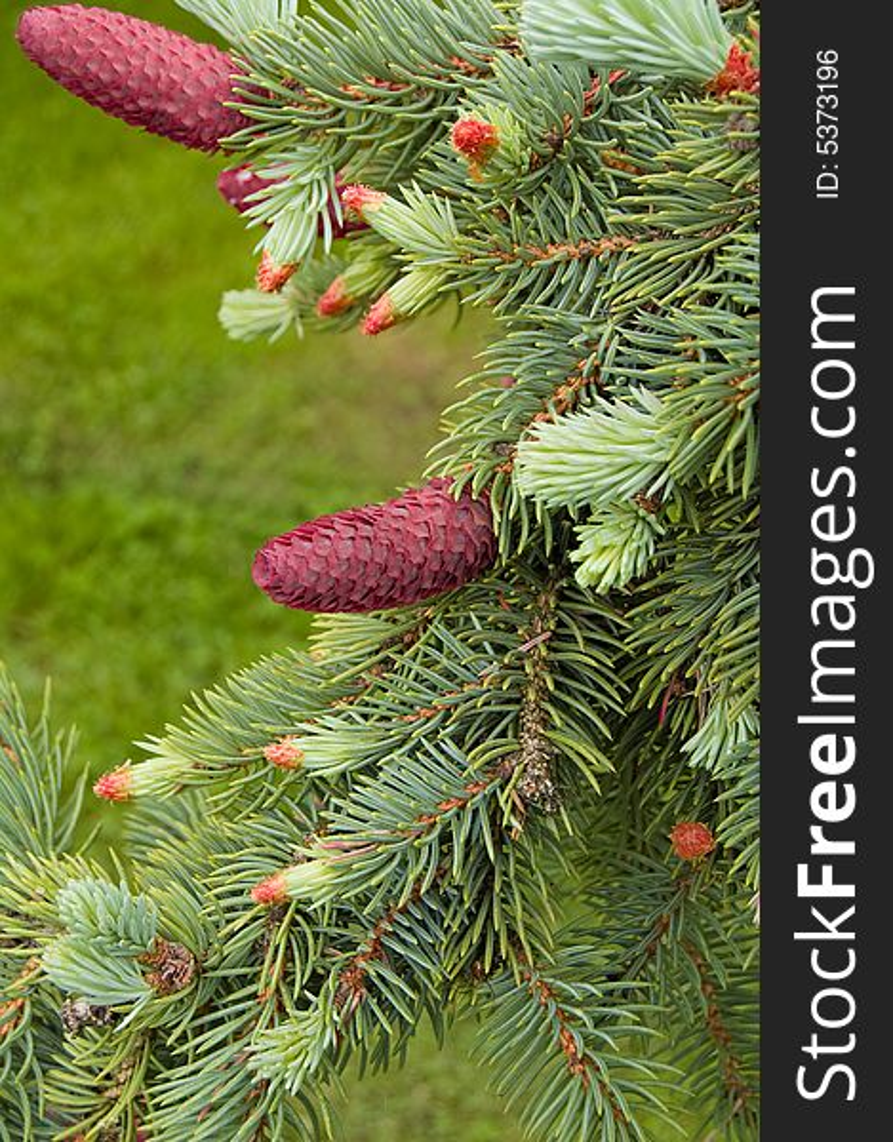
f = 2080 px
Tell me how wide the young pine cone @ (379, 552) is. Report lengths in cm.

2.2 centimetres

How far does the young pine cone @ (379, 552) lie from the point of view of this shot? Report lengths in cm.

44.5 centimetres

